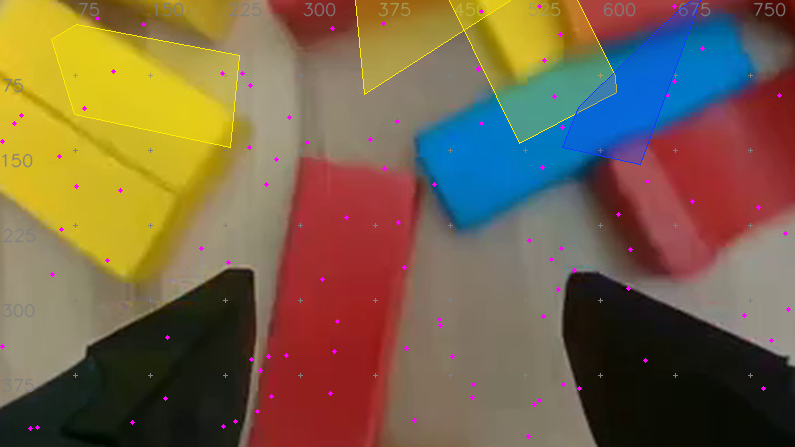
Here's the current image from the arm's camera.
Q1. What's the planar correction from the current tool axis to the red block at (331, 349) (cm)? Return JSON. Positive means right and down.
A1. {"right_cm": -1.5, "down_cm": 4.4}

